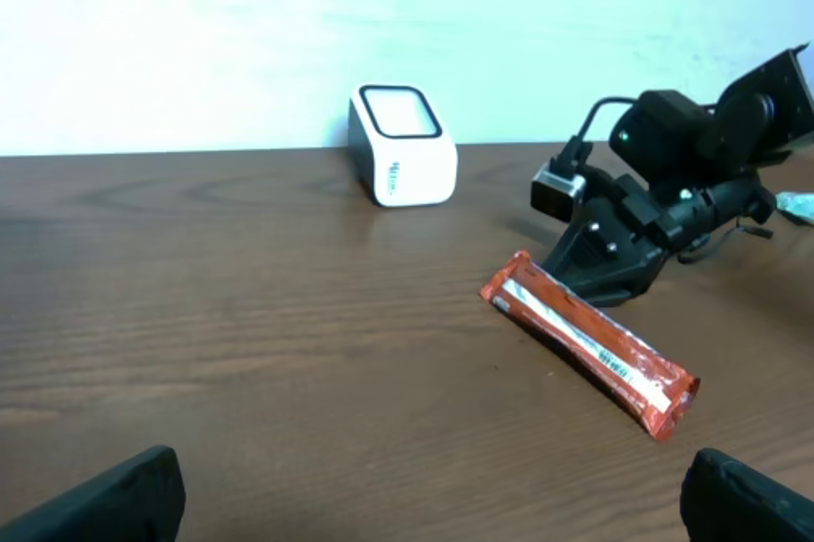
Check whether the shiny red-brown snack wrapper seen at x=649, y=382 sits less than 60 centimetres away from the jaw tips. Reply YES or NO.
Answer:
YES.
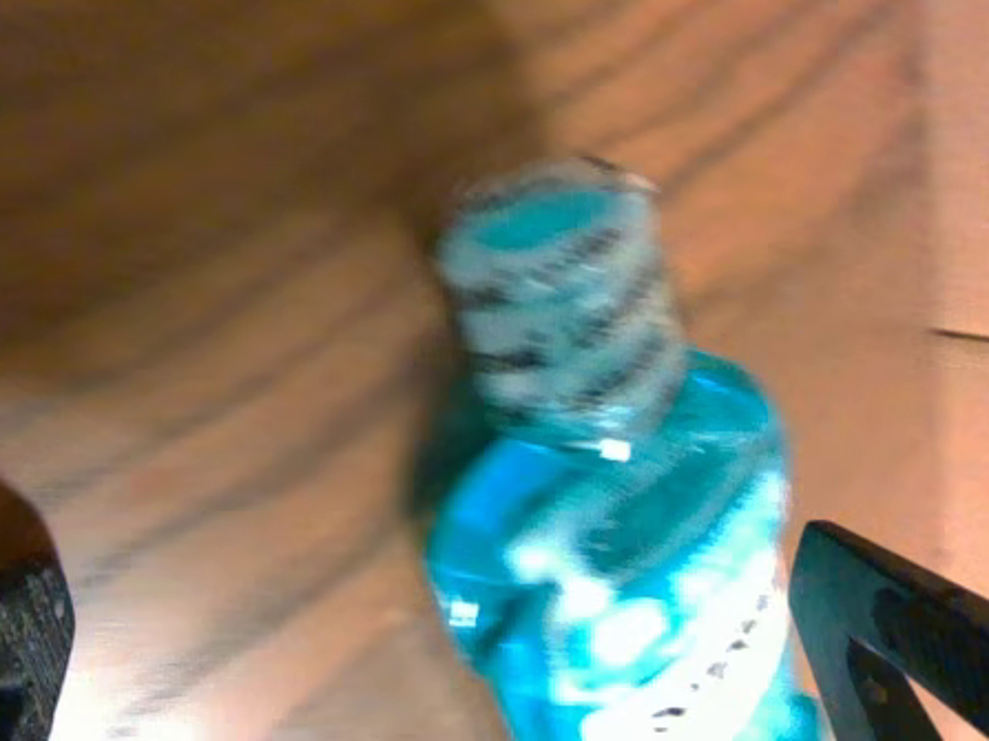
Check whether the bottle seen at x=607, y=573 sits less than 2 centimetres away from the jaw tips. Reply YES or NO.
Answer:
NO.
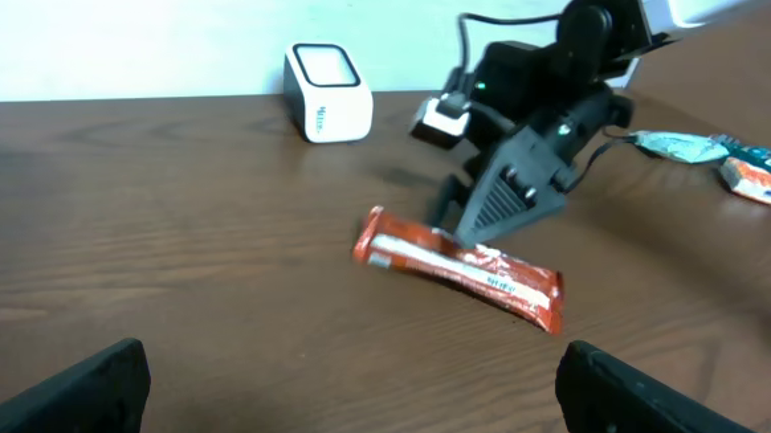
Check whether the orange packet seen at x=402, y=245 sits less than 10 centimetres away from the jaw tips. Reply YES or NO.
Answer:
NO.
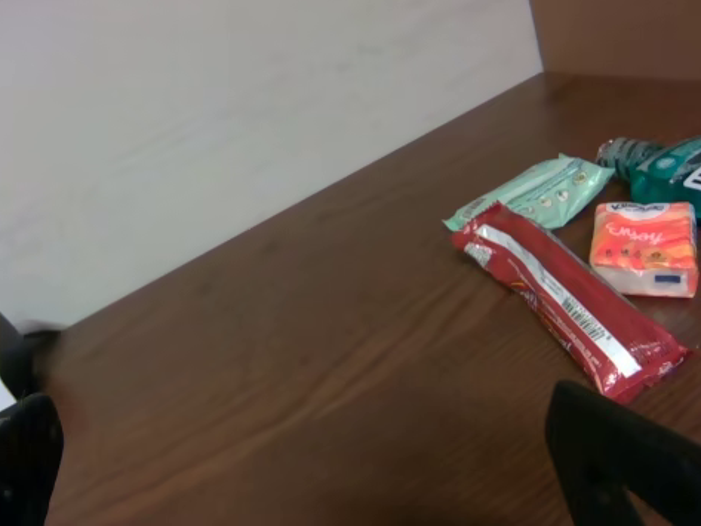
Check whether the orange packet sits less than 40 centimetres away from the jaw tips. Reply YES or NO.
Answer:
YES.
